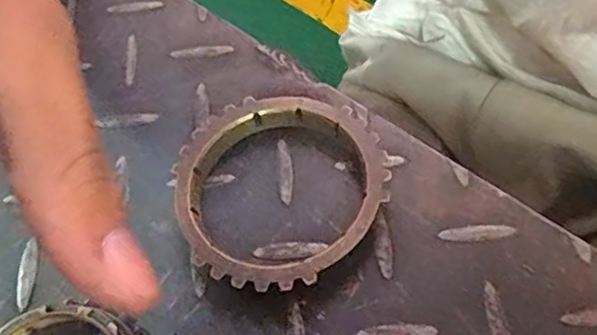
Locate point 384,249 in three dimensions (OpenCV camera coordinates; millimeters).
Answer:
(26, 25, 185)

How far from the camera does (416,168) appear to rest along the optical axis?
0.650 feet

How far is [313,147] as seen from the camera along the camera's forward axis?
207 millimetres

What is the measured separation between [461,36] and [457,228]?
0.30 meters

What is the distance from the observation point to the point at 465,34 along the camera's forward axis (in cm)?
45.3

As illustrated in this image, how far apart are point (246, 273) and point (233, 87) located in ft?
0.25

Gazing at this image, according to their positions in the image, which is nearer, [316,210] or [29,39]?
[29,39]

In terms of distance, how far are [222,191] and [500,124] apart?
24.8cm

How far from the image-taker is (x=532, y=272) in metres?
0.18

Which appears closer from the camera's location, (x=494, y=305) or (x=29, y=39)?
(x=29, y=39)

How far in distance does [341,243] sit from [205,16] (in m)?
0.12

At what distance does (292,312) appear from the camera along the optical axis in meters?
0.18

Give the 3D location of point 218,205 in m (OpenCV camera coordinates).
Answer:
(-0.026, 0.012, 0.201)

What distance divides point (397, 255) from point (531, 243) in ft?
0.13

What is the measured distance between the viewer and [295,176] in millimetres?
202

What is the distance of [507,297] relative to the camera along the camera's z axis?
173 millimetres

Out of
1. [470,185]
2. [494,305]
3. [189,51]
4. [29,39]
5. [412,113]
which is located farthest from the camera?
[412,113]

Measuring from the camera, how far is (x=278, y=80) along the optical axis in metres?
0.22

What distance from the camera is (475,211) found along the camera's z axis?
0.19 meters

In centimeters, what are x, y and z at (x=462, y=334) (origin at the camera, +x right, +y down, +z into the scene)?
(4.5, 4.6, 16.9)

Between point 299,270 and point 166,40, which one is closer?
point 299,270

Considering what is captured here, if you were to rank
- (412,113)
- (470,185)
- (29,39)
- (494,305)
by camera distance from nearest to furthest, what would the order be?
(29,39) < (494,305) < (470,185) < (412,113)
